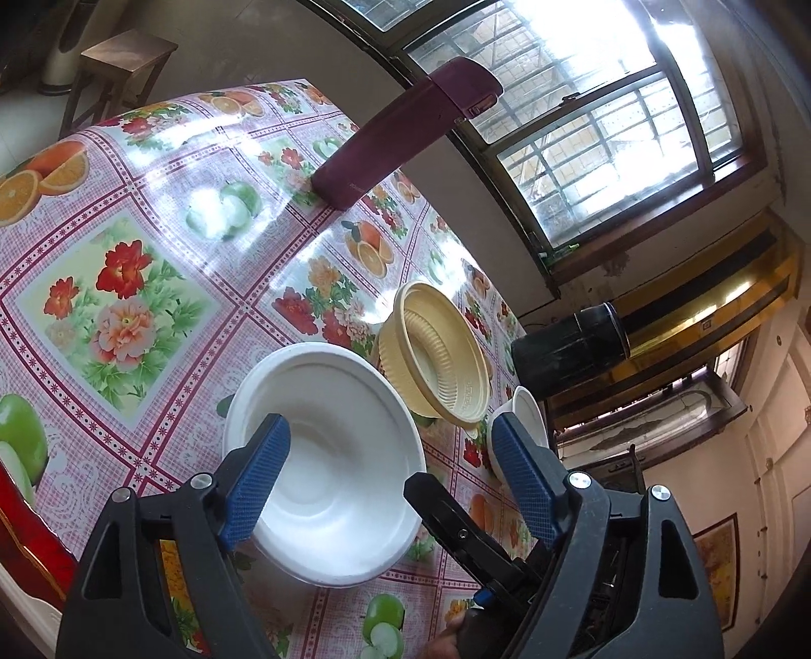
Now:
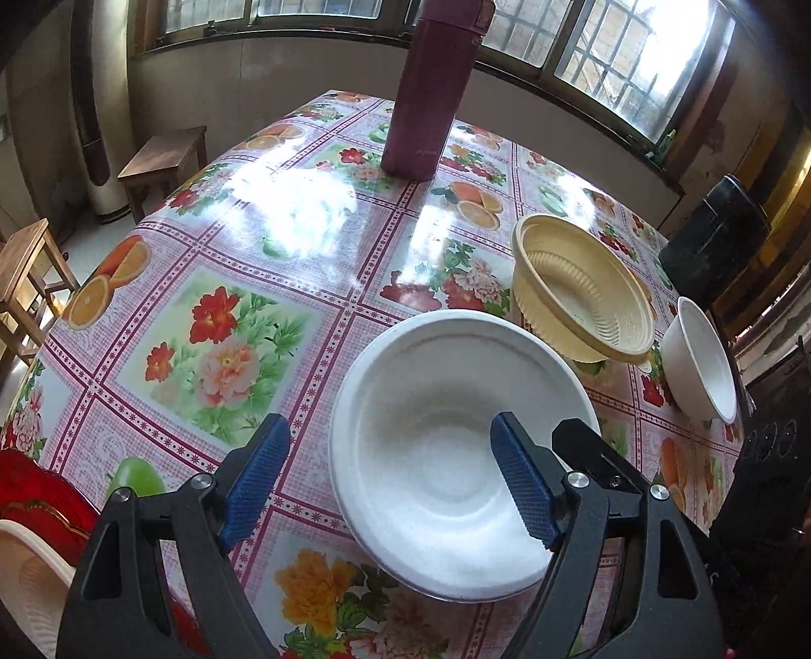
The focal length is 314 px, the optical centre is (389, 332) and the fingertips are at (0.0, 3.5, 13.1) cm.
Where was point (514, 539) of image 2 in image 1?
[348, 543]
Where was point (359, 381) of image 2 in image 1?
[256, 387]
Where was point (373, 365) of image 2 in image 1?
[267, 376]
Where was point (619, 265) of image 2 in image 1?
[474, 344]
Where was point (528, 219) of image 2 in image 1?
[416, 284]
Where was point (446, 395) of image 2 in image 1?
[308, 413]
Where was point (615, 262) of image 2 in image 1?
[471, 341]
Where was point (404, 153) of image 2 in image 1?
[339, 179]
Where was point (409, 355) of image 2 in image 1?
[293, 373]
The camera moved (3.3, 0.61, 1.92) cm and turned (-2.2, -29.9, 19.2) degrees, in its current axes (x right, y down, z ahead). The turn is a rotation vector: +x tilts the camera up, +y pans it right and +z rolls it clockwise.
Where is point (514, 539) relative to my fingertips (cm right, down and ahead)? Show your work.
Same point in image 1: (348, 543)
Lens distortion: too large to triangulate
Estimated depth ≈ 11.1 cm
Right of the camera ≈ 5.7 cm
Down from the camera ≈ 9.4 cm
From the fingertips = (right, down, depth) − fingertips = (5.7, 9.4, 11.1) − (0.0, 3.5, 13.1) = (5.7, 5.9, -2.0) cm
If I closed now, would that point be between the fingertips? no
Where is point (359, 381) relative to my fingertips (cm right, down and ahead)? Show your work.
Same point in image 1: (256, 387)
Lens distortion: too large to triangulate
Estimated depth ≈ 12.0 cm
Right of the camera = (x − centre x) × depth / focal length = (359 − 389) × 12.0 / 314 = -1.1 cm
Down from the camera = (y − centre y) × depth / focal length = (381 − 332) × 12.0 / 314 = 1.9 cm
From the fingertips = (right, down, depth) − fingertips = (-1.1, 1.9, 12.0) − (0.0, 3.5, 13.1) = (-1.1, -1.6, -1.1) cm
If I closed now, would that point be between the fingertips? maybe
